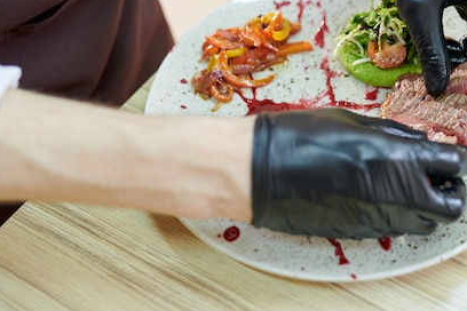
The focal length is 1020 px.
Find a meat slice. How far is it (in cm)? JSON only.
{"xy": [435, 110], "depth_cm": 78.3}
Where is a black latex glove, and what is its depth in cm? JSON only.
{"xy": [353, 175], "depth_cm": 67.0}
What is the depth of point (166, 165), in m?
0.662
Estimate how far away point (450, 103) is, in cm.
78.2
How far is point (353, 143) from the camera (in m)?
0.675
